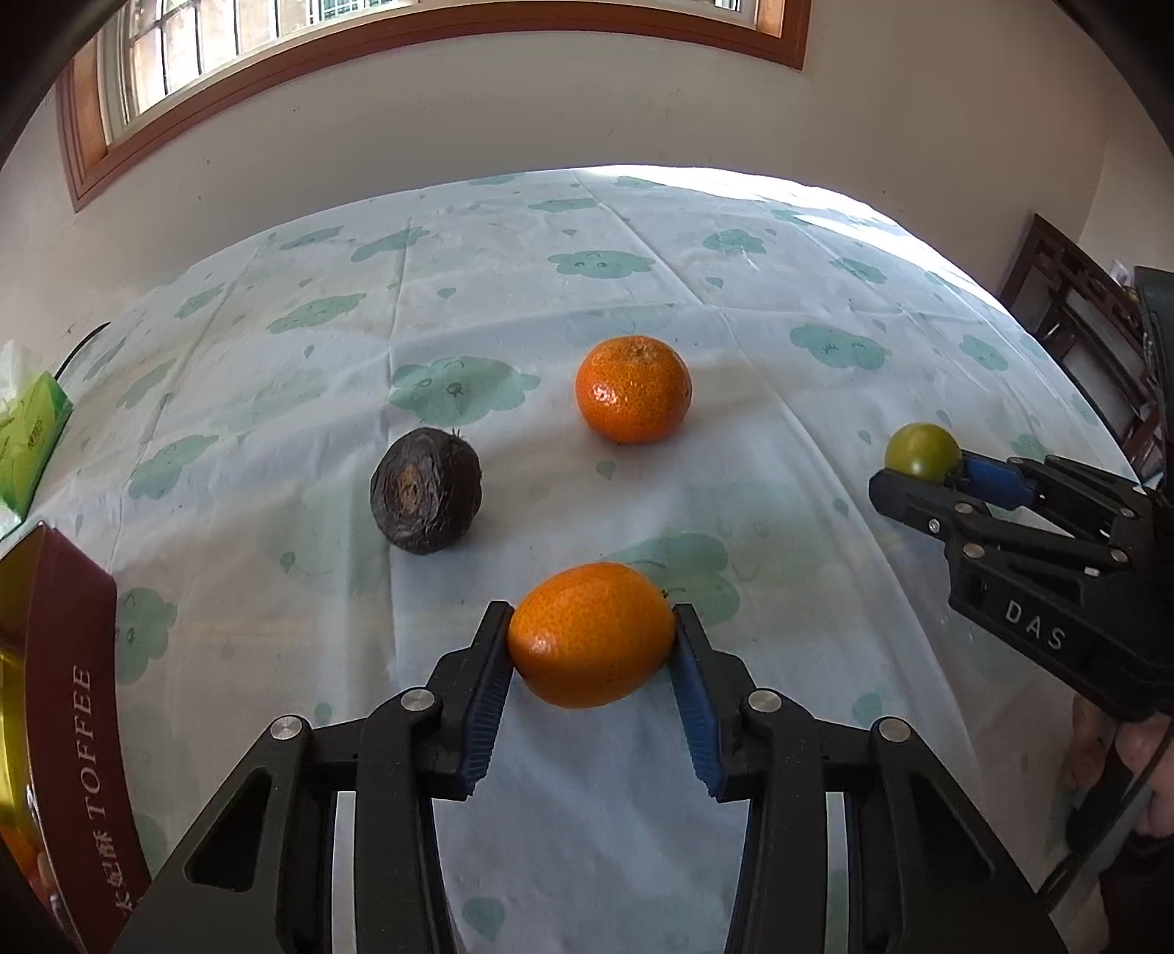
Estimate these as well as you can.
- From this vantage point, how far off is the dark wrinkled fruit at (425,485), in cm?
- Around 12.3 centimeters
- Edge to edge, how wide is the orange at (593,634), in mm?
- Around 37 millimeters
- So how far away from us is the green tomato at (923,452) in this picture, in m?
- Around 0.136 meters
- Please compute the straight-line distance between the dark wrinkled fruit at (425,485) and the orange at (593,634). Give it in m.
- Around 0.065 meters
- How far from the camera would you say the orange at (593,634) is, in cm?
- Around 9.4 centimeters
